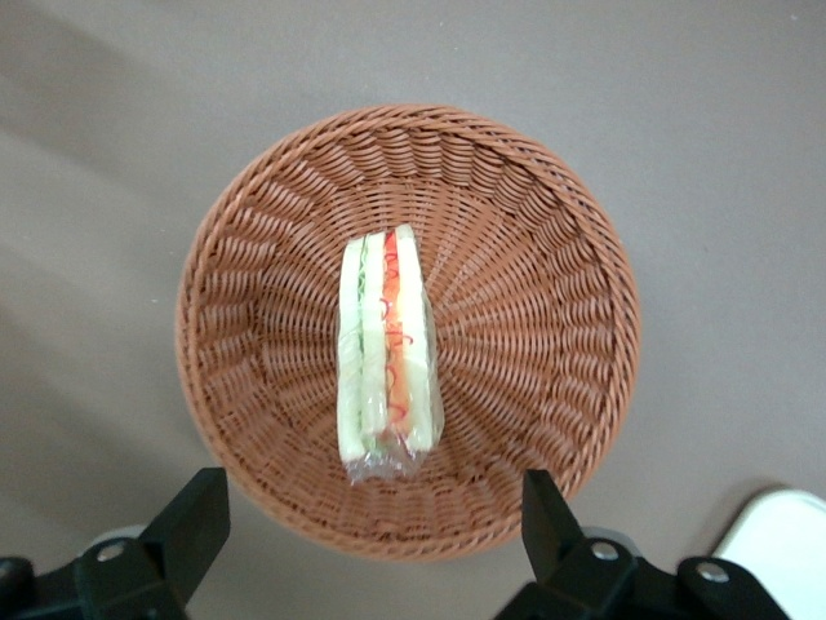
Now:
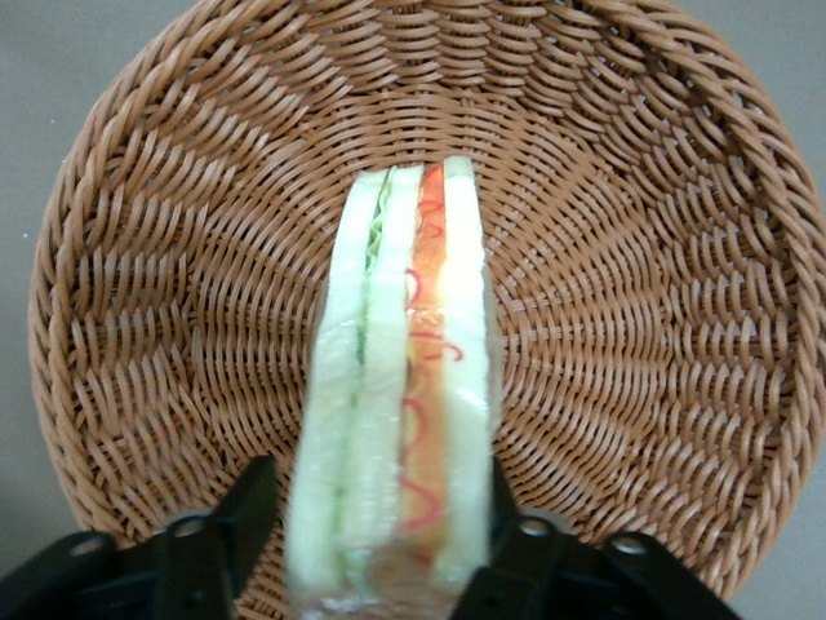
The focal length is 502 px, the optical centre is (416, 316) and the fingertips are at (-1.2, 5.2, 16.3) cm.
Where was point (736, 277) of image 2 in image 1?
[582, 273]
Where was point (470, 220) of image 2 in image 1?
[413, 265]
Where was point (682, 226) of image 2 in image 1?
[550, 244]
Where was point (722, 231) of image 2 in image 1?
[569, 246]
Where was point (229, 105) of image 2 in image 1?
[268, 213]
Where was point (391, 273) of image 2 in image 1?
[372, 301]
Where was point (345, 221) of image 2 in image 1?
[343, 273]
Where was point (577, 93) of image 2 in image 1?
[472, 174]
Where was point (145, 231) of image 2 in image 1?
[230, 292]
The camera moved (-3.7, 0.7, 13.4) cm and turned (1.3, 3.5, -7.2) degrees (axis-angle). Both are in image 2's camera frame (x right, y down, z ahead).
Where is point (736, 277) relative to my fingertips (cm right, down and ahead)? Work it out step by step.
In image 1: (582, 273)
Lens distortion: small
With the camera's turn undone = (582, 273) rotated by (-1.3, -3.5, 7.2) degrees = (552, 304)
Disparity in x = 552 - 736 = -184 px
Pixels from centre = 552 - 416 = 136 px
Depth = (focal length * move right - pixels from centre * move ahead) / disparity = (502 * (-3.7) - 136 * 13.4) / (-184) = (-1857.4 - 1822.4) / (-184) = -3679.8 / (-184) = 20.0 cm
Right of the camera ~ 12.9 cm
Down from the camera ~ -1.6 cm
From the fingertips = (right, down, depth) - fingertips = (12.9, -1.6, 20.0) - (-1.2, 5.2, 16.3) = (14.1, -6.8, 3.7) cm
Would closing now pinch that exact spot? no
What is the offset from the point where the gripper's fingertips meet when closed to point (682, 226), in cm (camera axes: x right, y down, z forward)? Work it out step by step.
In image 1: (550, 244)
Lens distortion: small
With the camera's turn undone = (550, 244) rotated by (-1.3, -3.5, 7.2) degrees = (524, 272)
Disparity in x = 524 - 682 = -158 px
Pixels from centre = 524 - 416 = 108 px
Depth = (focal length * move right - pixels from centre * move ahead) / disparity = (502 * (-3.7) - 108 * 13.4) / (-158) = (-1857.4 - 1447.2) / (-158) = -3304.6 / (-158) = 20.9 cm
Right of the camera = (x - centre x) * depth / focal length = (682 - 416) * 20.9 / 502 = 11.1 cm
Down from the camera = (y - centre y) * depth / focal length = (226 - 316) * 20.9 / 502 = -3.7 cm
From the fingertips = (right, down, depth) - fingertips = (11.1, -3.7, 20.9) - (-1.2, 5.2, 16.3) = (12.3, -8.9, 4.6) cm
Would closing now pinch that exact spot? no
